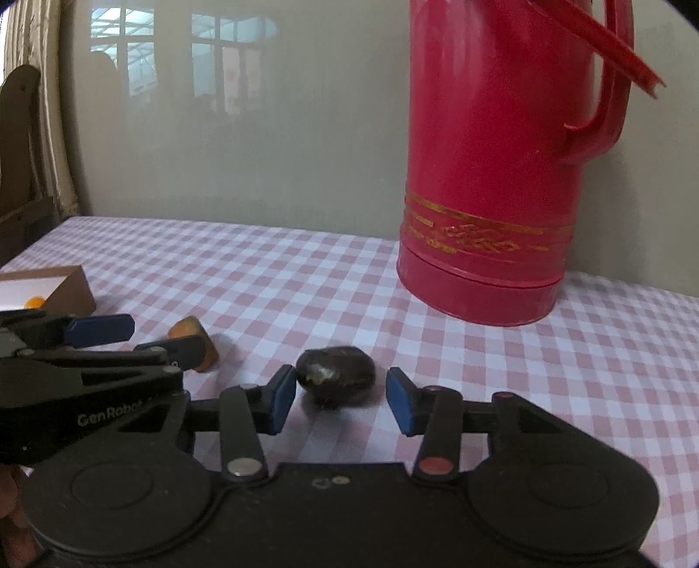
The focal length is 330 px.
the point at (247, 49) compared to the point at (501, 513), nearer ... the point at (501, 513)
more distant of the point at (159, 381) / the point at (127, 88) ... the point at (127, 88)
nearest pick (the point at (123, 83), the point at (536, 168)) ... the point at (536, 168)
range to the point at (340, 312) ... 9.4 in
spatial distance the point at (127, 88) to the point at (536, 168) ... 22.8 in
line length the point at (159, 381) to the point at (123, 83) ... 21.8 in
